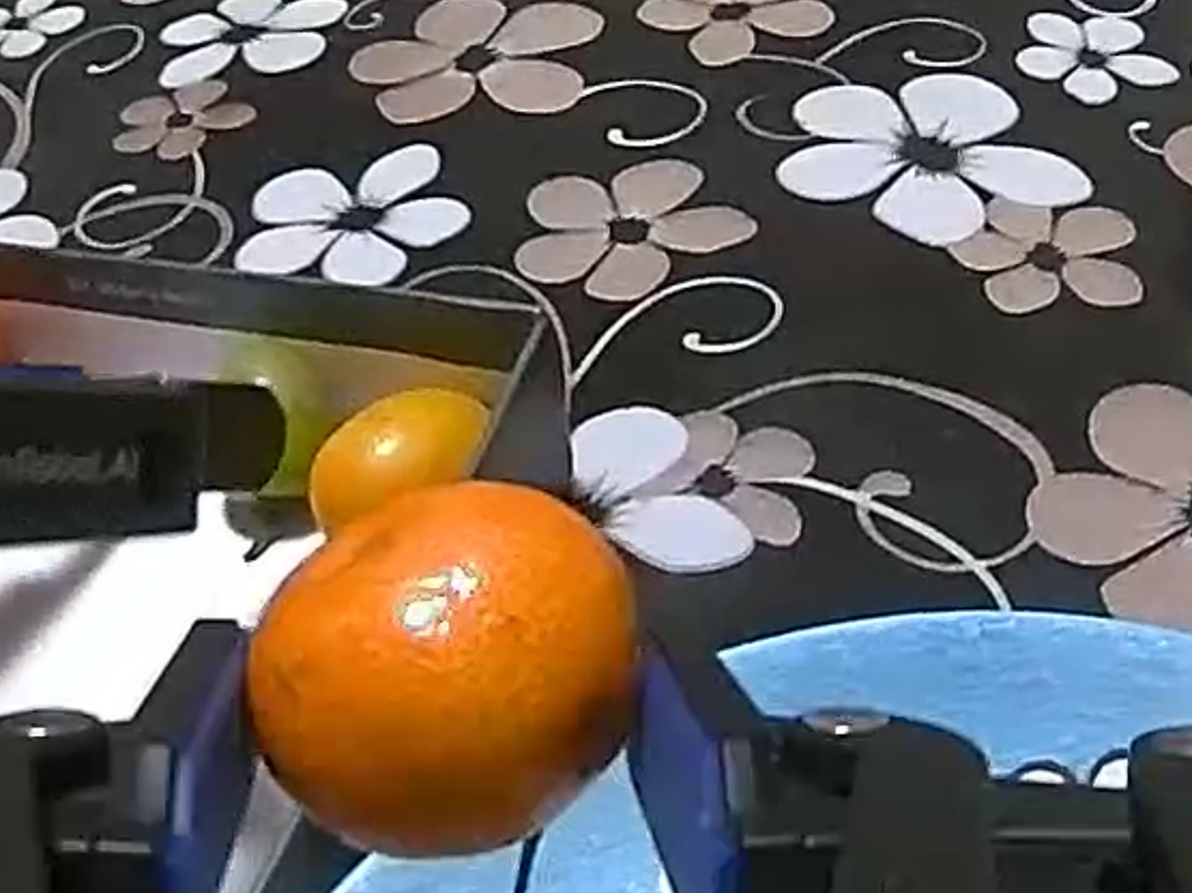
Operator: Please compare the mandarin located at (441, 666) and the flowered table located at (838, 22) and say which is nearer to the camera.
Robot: The mandarin
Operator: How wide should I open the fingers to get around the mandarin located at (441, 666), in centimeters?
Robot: About 3.5 centimeters
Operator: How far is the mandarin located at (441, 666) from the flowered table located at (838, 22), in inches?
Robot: About 13.7 inches
